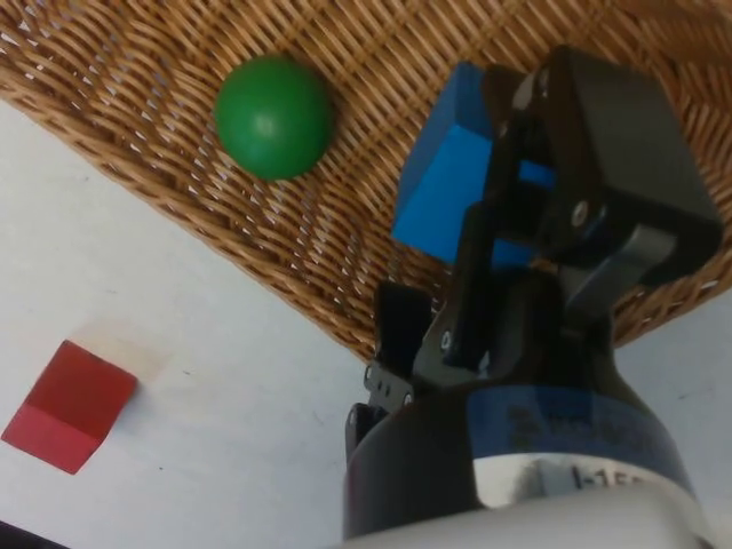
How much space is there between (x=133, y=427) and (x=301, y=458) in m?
0.115

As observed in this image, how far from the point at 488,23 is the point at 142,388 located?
31.0 centimetres

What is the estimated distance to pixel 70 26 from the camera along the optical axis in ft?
0.820

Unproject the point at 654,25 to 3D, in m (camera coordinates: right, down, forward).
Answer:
(0.098, -0.089, 0.239)

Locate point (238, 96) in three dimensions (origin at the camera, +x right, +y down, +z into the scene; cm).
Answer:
(-4.5, -6.7, 24.5)

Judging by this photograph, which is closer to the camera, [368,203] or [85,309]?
[368,203]

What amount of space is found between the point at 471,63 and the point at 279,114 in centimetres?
7.1

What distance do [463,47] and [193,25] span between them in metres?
0.103

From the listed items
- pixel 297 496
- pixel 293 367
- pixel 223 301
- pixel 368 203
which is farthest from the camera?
pixel 297 496

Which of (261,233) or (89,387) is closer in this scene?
(261,233)

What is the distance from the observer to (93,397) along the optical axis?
409mm

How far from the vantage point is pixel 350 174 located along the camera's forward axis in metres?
0.301

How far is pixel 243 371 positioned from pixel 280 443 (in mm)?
71

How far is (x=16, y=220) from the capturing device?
0.363m

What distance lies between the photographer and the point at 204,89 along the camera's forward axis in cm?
27.4

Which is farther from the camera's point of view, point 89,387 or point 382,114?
point 89,387

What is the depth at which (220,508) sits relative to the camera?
1.722ft

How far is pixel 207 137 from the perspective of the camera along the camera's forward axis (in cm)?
27.1

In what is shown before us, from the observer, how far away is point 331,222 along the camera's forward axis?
29.6 cm

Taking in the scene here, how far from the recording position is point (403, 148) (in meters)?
0.286

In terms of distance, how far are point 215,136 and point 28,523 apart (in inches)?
18.14

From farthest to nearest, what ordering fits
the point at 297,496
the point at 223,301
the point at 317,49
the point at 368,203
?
the point at 297,496, the point at 223,301, the point at 368,203, the point at 317,49

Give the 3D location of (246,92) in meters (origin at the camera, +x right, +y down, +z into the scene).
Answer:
(-0.043, -0.068, 0.244)
